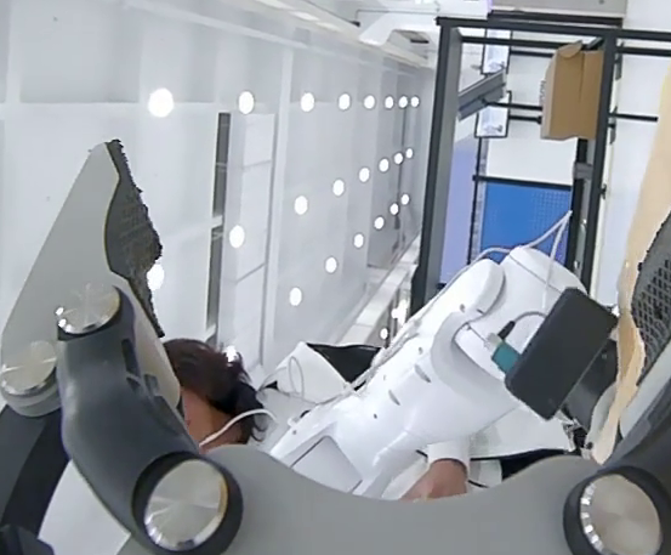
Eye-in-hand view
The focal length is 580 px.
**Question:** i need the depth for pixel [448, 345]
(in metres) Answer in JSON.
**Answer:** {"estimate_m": 0.497}

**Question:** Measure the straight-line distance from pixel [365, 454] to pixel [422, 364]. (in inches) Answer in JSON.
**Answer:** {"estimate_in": 4.6}

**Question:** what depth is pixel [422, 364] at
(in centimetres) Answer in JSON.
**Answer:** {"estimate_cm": 51.5}

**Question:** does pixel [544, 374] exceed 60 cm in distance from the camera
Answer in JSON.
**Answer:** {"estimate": false}

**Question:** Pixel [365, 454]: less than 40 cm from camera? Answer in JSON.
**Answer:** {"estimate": false}

